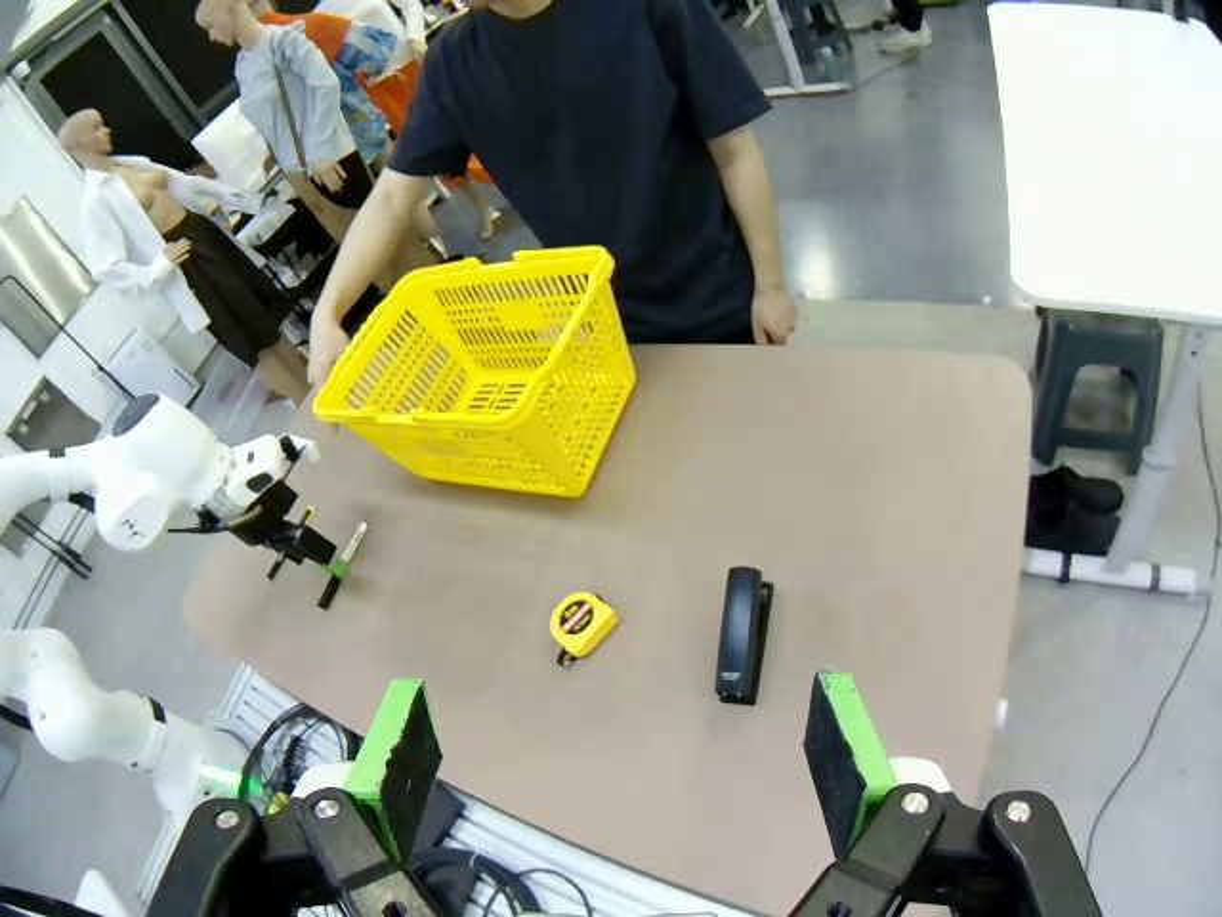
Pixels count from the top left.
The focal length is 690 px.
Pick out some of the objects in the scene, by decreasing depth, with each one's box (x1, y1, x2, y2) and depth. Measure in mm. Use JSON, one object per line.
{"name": "mannequin", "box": [59, 109, 309, 403], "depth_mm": 1830}
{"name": "mannequin", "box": [195, 0, 372, 210], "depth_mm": 1768}
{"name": "black shoe", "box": [1023, 501, 1119, 556], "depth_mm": 1332}
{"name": "black shoe", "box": [1029, 466, 1125, 514], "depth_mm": 1295}
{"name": "dark gray plastic stool", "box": [1033, 309, 1163, 474], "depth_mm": 1237}
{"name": "white table", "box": [989, 4, 1222, 592], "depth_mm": 830}
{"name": "yellow tape measure", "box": [550, 592, 619, 669], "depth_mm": 678}
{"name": "black stapler", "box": [716, 567, 773, 705], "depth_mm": 586}

